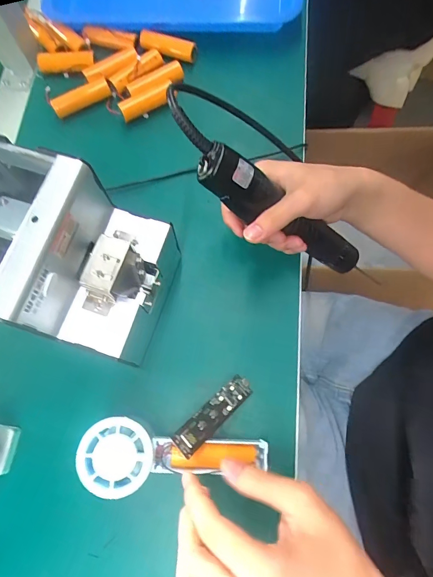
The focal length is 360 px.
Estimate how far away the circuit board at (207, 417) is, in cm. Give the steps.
Endpoints: (247, 381), (178, 449)
Real size ≈ 8.5 cm
Apparent size = √((247 − 178)² + (449 − 381)²) = 97 px
Distance from the camera = focal length × real size ÷ apparent size = 360 × 8.5 ÷ 97 = 31.5 cm
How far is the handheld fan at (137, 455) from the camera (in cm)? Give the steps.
Endpoints: (78, 479), (265, 441)
Real size ≈ 15.7 cm
Apparent size = √((265 − 78)² + (479 − 441)²) = 191 px
Distance from the camera = focal length × real size ÷ apparent size = 360 × 15.7 ÷ 191 = 29.6 cm
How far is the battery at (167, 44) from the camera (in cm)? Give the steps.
Endpoints: (139, 38), (194, 53)
Real size ≈ 7.1 cm
Apparent size = √((194 − 139)² + (53 − 38)²) = 57 px
Distance from the camera = focal length × real size ÷ apparent size = 360 × 7.1 ÷ 57 = 44.8 cm
